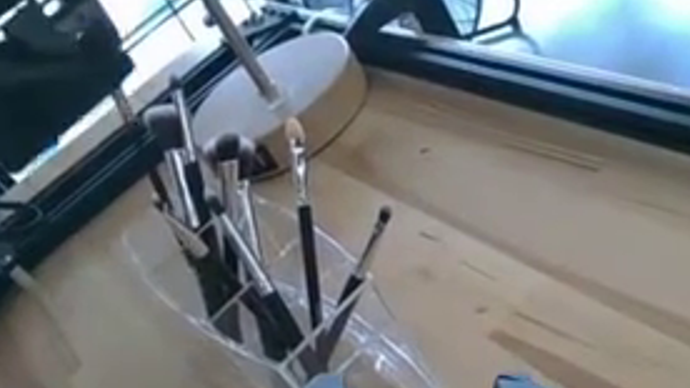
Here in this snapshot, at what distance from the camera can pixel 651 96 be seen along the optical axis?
435 millimetres

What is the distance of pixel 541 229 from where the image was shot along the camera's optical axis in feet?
1.38

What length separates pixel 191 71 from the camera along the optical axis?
769 millimetres

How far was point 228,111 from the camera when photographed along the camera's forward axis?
2.057ft

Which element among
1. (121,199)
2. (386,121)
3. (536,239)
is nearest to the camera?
(536,239)

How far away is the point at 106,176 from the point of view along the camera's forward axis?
2.255 ft

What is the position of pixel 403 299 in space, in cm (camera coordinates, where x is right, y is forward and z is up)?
(3.1, 42.8, -5.6)

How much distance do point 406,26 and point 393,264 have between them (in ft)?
0.83

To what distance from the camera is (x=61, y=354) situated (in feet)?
1.79

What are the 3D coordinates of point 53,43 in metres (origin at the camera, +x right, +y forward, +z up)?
(-0.146, 0.415, 0.074)

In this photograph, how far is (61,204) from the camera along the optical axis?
68.9 centimetres

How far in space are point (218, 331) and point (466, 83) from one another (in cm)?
23.6

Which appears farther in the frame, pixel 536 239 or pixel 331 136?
pixel 331 136

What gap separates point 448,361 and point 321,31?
39.3 cm

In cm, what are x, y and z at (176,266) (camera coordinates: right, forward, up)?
(-11.7, 56.1, -5.1)

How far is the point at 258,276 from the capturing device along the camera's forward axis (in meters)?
0.36

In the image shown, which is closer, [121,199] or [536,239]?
[536,239]

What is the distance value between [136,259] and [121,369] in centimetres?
11.4

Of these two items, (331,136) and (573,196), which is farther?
(331,136)

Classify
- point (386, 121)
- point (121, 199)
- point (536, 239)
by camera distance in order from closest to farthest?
point (536, 239), point (386, 121), point (121, 199)

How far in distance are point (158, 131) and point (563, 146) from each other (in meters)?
0.23

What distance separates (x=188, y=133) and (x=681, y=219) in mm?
261

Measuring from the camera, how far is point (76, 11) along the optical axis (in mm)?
462
